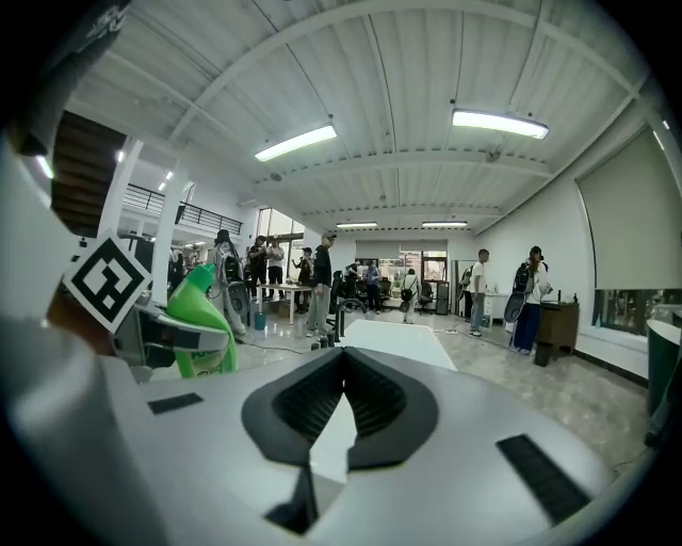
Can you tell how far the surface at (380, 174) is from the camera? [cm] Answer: 264.1
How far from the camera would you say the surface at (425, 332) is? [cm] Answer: 130.9
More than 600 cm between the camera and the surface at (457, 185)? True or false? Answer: False.
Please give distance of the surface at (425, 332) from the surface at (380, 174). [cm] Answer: 266.7
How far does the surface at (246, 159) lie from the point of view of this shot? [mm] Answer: 2266
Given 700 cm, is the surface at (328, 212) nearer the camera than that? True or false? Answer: True.
